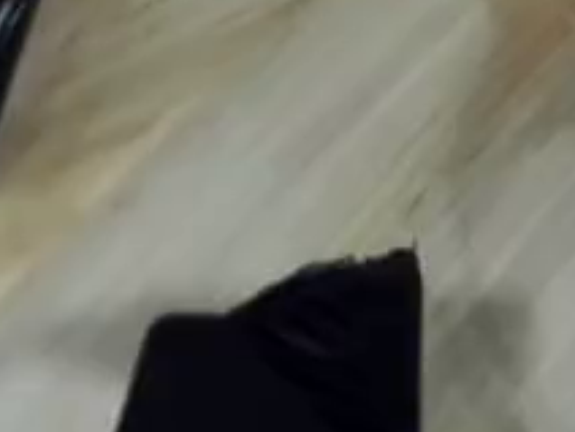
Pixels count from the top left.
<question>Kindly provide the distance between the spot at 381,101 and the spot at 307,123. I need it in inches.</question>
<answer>1.1 inches</answer>
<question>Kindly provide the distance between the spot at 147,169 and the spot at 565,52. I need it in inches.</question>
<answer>6.4 inches</answer>
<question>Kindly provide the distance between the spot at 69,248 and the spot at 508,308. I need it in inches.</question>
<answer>6.1 inches</answer>
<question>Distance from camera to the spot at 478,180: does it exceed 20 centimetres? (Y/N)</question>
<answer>Y</answer>
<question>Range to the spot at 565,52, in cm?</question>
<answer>36.6 centimetres</answer>
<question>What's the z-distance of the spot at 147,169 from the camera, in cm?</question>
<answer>36.4 centimetres</answer>
